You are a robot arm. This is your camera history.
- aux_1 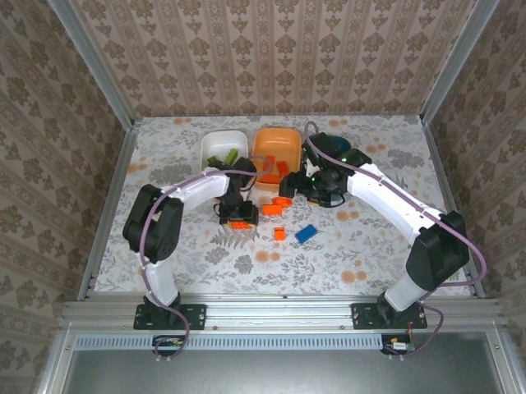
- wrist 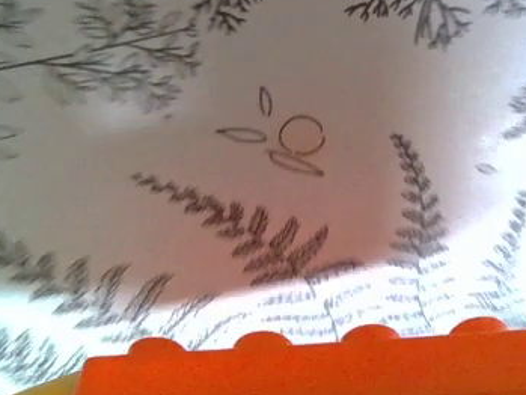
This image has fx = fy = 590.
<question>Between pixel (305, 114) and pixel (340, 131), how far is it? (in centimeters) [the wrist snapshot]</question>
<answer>I'd say 0.7 centimeters.</answer>
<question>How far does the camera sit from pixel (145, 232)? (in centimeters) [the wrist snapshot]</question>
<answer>About 10.4 centimeters from the camera.</answer>
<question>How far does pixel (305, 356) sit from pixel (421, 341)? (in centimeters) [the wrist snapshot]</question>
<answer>Around 1.6 centimeters.</answer>
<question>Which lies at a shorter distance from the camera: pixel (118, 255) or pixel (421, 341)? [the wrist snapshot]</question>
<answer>Pixel (421, 341), I think.</answer>
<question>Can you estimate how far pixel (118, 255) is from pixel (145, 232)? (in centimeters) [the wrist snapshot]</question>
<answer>Approximately 0.7 centimeters.</answer>
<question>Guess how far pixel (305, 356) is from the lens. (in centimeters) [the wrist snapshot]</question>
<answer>About 7.9 centimeters.</answer>
